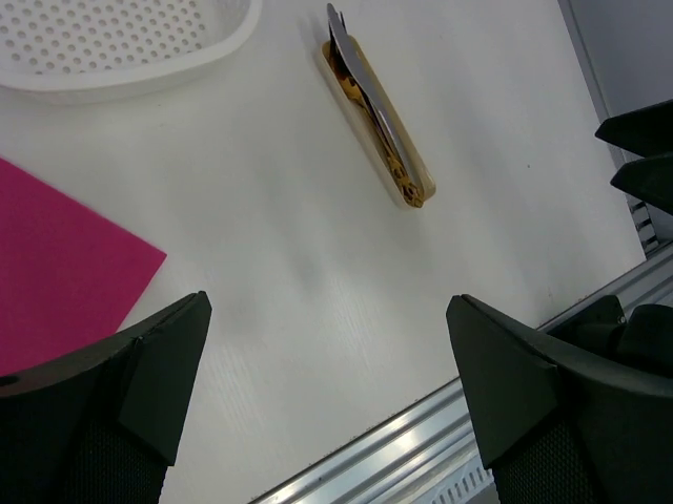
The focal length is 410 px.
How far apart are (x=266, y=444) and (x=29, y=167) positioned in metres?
0.322

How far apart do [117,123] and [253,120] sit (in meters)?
0.125

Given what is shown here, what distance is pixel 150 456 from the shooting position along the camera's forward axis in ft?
0.337

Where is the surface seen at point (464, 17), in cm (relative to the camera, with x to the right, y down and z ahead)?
(16.6, -31.2, 53.7)

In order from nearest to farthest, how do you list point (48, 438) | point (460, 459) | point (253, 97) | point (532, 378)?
point (48, 438), point (532, 378), point (253, 97), point (460, 459)

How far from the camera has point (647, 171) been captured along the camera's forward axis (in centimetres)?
20.0

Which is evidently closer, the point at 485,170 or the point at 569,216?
the point at 485,170

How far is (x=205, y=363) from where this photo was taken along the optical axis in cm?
37.8

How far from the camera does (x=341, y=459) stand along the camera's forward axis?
41.8cm

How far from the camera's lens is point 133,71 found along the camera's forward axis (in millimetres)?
301

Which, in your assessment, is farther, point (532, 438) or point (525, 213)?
point (525, 213)

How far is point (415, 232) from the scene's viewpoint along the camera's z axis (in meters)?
0.476

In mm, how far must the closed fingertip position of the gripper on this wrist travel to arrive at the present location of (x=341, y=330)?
287

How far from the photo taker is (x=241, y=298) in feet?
1.296

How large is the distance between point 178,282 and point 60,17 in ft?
0.840

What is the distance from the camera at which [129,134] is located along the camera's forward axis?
0.372 meters

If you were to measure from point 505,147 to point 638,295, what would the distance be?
12.43 inches

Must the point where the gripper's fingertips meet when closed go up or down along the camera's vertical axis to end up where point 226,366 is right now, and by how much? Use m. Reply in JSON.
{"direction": "down", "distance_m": 0.087}

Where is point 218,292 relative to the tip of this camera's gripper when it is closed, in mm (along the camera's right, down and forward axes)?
(-109, 18, 238)

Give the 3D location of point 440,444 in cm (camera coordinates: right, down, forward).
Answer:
(11.6, 21.5, 46.3)

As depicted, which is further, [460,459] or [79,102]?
[460,459]

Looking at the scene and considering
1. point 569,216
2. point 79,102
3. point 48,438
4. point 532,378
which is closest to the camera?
point 48,438

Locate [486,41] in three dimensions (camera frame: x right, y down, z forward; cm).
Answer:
(19.9, -28.5, 54.7)

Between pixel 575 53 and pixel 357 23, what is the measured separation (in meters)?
0.365

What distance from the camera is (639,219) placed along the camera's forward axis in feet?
2.112

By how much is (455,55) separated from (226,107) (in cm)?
30.6

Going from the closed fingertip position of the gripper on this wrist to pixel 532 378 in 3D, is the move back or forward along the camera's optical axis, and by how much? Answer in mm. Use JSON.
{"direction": "back", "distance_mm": 60}
